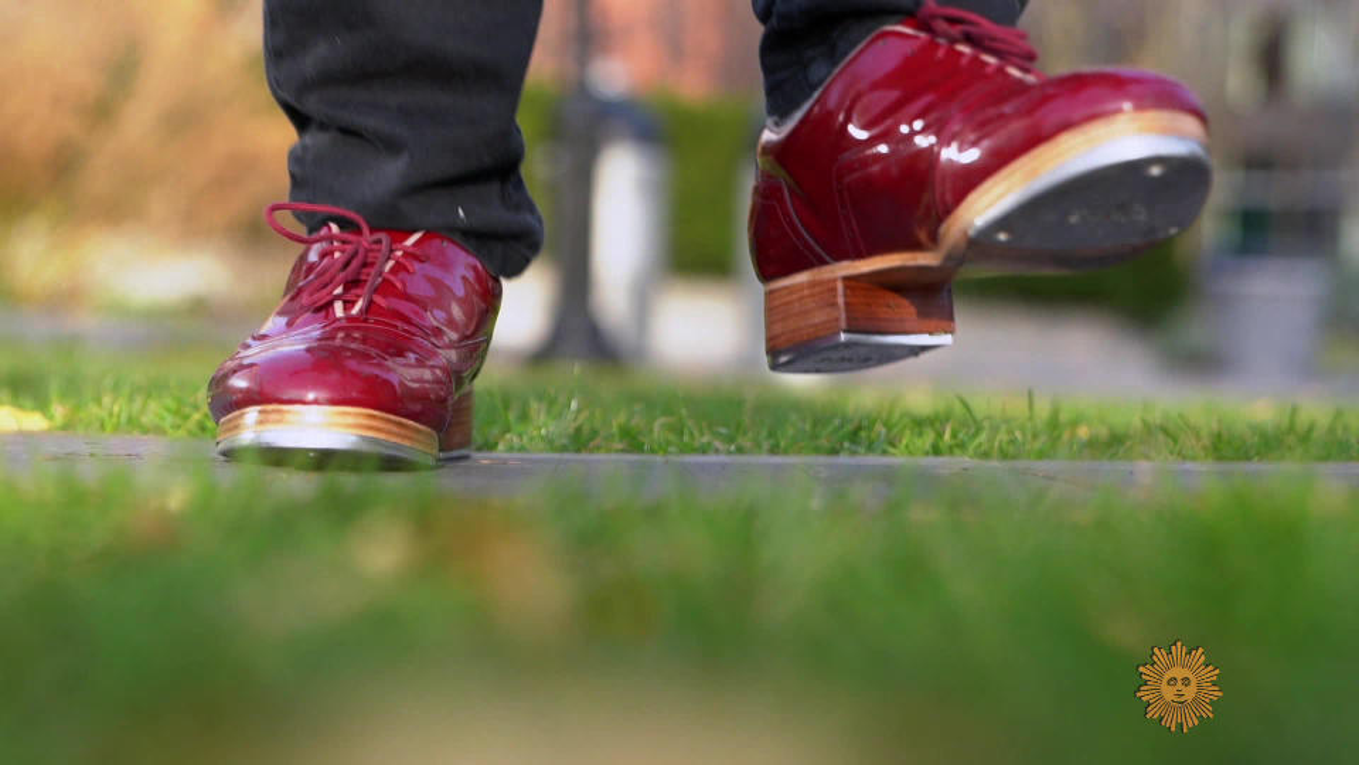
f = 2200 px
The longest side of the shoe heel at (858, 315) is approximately 9.3 cm.
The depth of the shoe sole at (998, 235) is 98.5 cm.
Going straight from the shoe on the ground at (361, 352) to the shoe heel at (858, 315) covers 24.5 cm.
